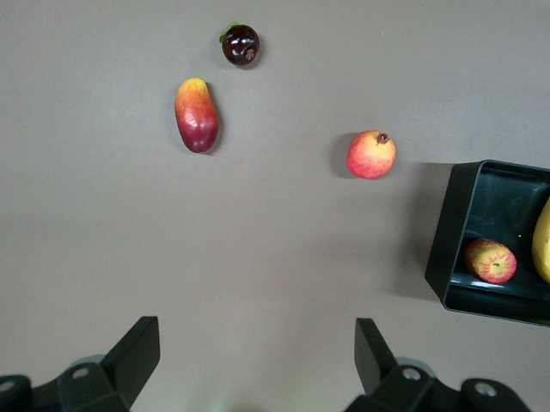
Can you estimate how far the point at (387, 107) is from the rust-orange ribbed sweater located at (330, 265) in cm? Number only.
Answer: not in frame
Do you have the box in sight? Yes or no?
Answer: yes
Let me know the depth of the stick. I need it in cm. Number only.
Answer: stick not visible
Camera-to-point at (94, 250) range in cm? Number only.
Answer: 64.9
